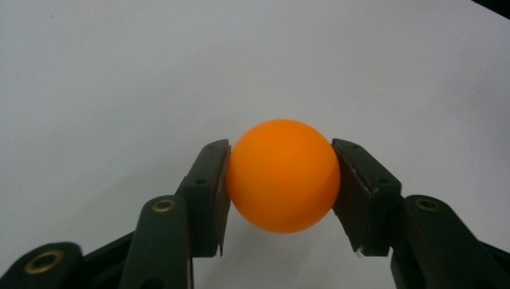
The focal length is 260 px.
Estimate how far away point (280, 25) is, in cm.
23.8
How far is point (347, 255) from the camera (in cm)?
14.1
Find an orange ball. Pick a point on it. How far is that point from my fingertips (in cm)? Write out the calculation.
Where the fingertips would meet: at (277, 161), depth ≈ 11.4 cm
Orange ball: at (284, 167), depth ≈ 6.7 cm
Forward = object depth - fingertip depth = 6.7 - 11.4 = -4.7 cm
Right of the fingertips ≈ -0.2 cm
Down from the fingertips ≈ -0.1 cm
Distance = √(forward² + right² + down²) = √((-4.7)² + (-0.2)² + (-0.1)²) = 4.7 cm
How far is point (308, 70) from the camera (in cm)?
21.3
